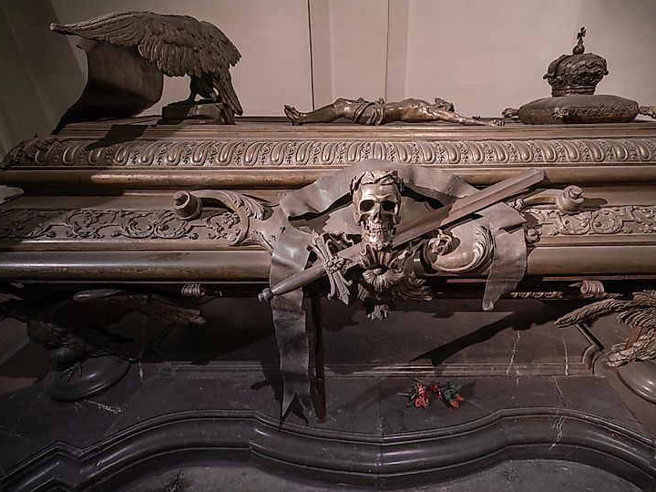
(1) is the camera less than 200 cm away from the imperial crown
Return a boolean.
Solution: True
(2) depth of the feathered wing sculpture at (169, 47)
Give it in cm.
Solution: 94
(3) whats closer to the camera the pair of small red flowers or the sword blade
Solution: sword blade
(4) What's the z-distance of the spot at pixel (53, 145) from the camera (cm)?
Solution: 92
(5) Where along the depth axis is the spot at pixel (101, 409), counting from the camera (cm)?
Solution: 93
